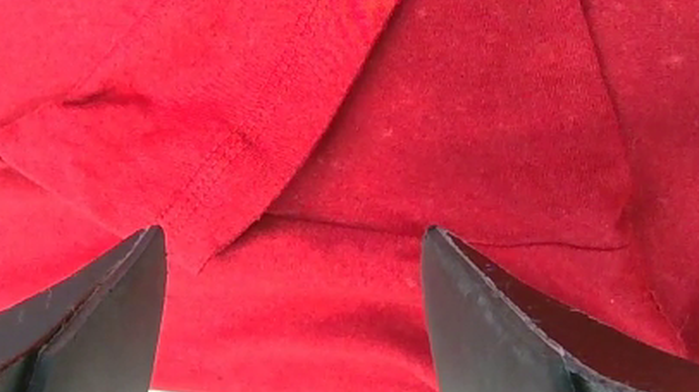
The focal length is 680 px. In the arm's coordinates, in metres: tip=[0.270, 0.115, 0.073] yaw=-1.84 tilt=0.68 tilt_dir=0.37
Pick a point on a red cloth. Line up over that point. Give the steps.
Red cloth: at (296, 6)
Where the gripper would land: (381, 162)
Error right in the picture ≈ -0.025 m
Error up in the picture ≈ 0.045 m
Picture right, in the arm's axes = (cos(yaw), sin(yaw)) = (cos(-1.84), sin(-1.84)) = (-0.266, -0.964)
Picture up, in the arm's axes = (-sin(yaw), cos(yaw)) = (0.964, -0.266)
Move = error right × picture right + error up × picture up = -0.025 × (-0.266, -0.964) + 0.045 × (0.964, -0.266) = (0.050, 0.012) m
Target = tip + move = (0.270, 0.115) + (0.050, 0.012) = (0.320, 0.127) m
Distance to move = √(0.050² + 0.012²) = 0.051 m
Lined up before moving (within 0.02 m)? 0.051 ≥ 0.02, so no
